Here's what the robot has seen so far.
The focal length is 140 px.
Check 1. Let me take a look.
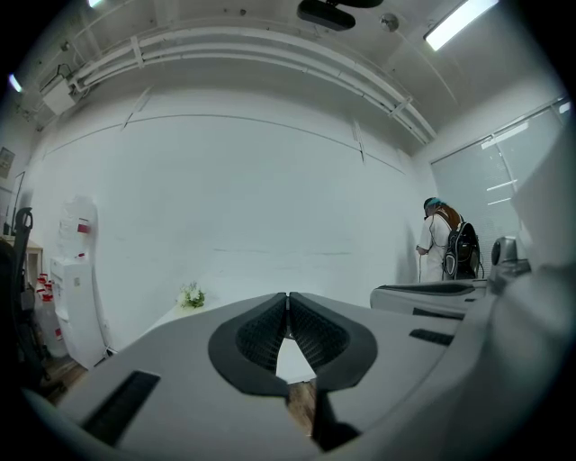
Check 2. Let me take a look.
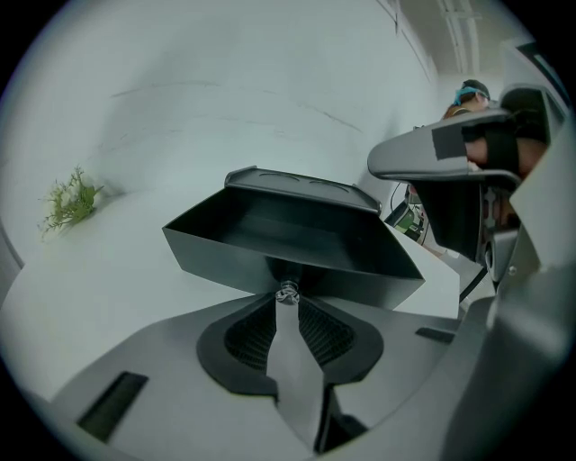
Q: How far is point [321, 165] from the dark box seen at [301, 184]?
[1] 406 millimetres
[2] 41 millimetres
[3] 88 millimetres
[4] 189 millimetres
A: 1
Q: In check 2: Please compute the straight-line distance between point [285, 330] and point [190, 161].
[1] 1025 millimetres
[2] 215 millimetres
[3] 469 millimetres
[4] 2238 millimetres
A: 3
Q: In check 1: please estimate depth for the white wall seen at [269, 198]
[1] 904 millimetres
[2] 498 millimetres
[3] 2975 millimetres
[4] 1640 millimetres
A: 1
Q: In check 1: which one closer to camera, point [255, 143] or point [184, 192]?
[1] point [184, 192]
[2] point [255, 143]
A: 1
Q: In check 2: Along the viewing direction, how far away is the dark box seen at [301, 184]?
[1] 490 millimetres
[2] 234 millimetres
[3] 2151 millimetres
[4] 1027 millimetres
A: 2
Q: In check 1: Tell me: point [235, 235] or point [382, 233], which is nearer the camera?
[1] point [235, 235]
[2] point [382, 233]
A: 1
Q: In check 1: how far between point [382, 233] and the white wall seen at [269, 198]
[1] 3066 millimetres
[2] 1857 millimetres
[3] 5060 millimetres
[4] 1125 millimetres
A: 4
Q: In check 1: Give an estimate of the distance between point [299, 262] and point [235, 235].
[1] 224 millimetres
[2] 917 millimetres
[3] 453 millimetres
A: 3
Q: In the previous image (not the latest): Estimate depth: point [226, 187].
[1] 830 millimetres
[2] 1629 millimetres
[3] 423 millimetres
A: 1
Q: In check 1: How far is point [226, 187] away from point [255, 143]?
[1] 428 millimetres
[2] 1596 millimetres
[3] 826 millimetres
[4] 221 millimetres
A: 1
